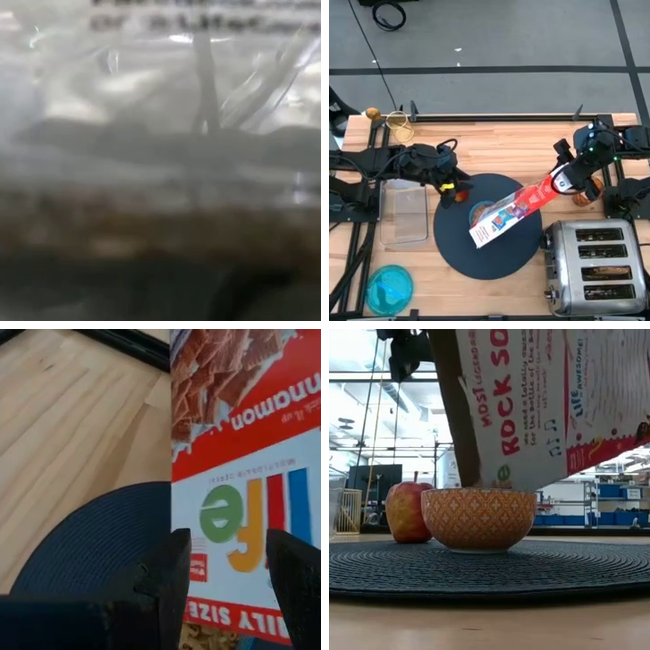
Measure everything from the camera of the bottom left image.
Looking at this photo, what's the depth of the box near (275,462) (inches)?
About 8.0 inches
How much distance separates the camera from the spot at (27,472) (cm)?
About 40.2 centimetres
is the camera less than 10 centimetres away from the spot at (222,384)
Nope
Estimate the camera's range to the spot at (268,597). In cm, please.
About 19.4 centimetres
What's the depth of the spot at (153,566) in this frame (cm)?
About 7.3 centimetres
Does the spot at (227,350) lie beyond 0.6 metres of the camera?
Nope
